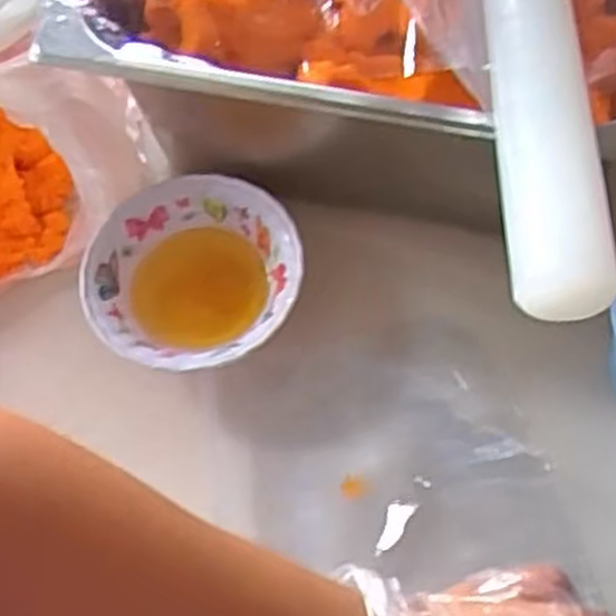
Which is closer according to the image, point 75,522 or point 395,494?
point 75,522

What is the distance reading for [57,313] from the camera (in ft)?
1.760

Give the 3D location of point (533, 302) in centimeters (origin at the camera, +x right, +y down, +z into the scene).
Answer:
(8.6, -0.2, 33.7)

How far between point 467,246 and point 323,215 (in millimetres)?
91

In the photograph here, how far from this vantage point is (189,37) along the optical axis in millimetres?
456

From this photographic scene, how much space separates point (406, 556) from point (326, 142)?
230mm

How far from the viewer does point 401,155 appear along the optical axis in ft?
1.659

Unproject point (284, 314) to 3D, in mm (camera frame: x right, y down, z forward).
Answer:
(-13, 3, 486)

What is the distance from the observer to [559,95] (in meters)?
0.364

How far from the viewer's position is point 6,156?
0.525m

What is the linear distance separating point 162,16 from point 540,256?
0.248 meters

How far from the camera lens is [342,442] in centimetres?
48.5

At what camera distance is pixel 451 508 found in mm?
456

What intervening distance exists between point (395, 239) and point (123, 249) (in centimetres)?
16.4

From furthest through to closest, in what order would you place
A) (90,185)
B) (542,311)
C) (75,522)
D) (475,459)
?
(90,185)
(475,459)
(542,311)
(75,522)

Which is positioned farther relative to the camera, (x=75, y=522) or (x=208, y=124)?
(x=208, y=124)

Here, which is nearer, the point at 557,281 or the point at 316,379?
the point at 557,281

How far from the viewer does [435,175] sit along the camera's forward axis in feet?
1.676

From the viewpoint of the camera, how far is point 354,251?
553mm

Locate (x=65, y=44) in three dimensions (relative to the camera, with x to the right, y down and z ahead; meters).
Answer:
(-0.124, -0.135, 0.448)

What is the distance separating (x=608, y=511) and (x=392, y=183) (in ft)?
0.705

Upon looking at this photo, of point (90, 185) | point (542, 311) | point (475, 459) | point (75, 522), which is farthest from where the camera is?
point (90, 185)

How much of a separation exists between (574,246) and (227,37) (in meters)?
0.226
